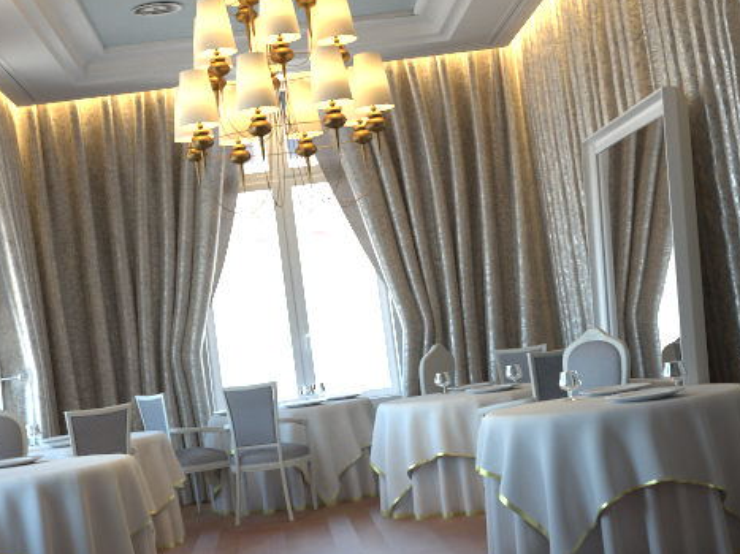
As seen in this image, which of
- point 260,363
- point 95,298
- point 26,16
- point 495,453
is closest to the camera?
point 495,453

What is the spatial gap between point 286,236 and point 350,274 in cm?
651

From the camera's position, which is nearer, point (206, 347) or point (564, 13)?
point (564, 13)

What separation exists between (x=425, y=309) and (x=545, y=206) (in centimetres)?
153

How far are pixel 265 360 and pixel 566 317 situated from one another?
7933 millimetres

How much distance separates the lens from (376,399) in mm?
14027

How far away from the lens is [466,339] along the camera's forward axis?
13.8 m

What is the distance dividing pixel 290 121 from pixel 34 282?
4597 mm

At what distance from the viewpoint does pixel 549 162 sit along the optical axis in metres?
13.3

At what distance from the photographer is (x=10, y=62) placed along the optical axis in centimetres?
1174

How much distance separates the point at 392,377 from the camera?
14.3m

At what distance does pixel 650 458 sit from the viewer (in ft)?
24.0

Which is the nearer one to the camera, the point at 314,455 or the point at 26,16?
the point at 26,16

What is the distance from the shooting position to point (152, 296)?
543 inches

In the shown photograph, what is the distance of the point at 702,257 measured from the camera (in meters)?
9.13

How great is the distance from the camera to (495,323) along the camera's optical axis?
1382cm

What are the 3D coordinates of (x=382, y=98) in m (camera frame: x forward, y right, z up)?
(8.78, 0.08, 1.12)

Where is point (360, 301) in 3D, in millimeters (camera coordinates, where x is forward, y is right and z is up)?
(20746, -148, -353)

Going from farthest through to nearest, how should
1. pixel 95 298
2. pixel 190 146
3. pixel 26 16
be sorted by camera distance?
pixel 95 298, pixel 26 16, pixel 190 146

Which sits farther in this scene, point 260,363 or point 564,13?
point 260,363

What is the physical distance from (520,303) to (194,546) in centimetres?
476

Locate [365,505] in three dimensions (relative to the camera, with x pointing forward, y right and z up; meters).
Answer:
(11.73, -0.05, -1.87)

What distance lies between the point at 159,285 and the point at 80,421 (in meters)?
4.34
